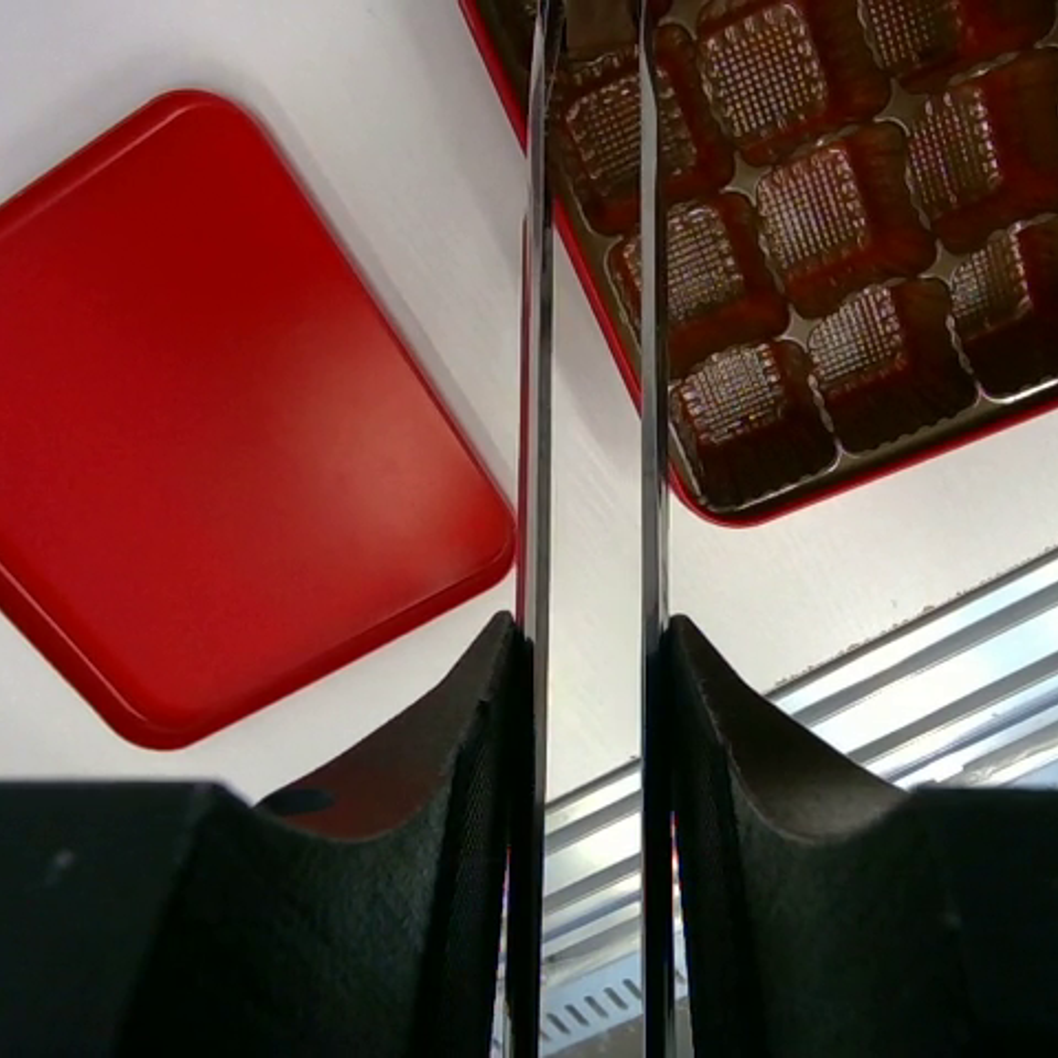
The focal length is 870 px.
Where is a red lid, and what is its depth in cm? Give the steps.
Location: (179, 446)
Opposite edges: (8, 202), (320, 675)
Apparent span = sqrt((320 - 8)**2 + (675 - 202)**2) = 567 px
True span ~ 19.0 cm
Depth = focal length * true span / apparent span = 870 * 19.0 / 567 = 29.2 cm
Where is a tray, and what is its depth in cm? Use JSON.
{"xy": [957, 214], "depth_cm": 26.2}
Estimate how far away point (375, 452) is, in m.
0.30
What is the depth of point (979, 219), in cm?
25.4
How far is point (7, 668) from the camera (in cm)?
33.8
